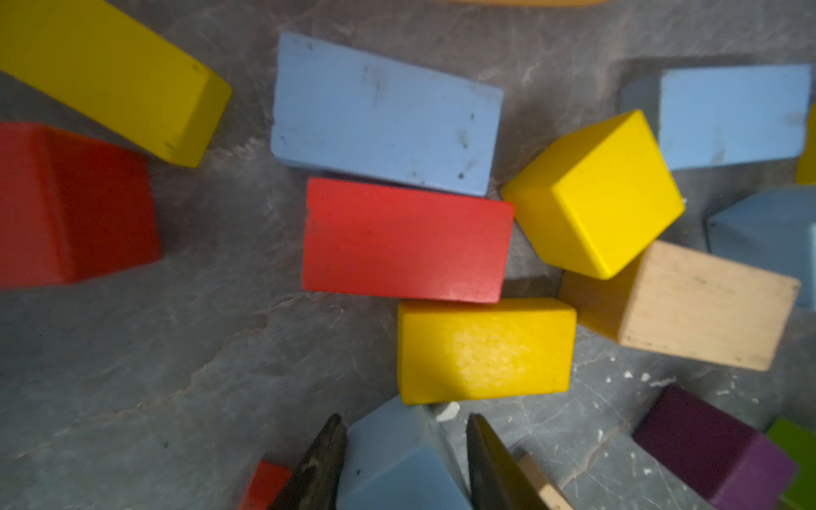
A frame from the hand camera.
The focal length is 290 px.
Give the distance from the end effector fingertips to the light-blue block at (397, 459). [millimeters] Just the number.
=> 19
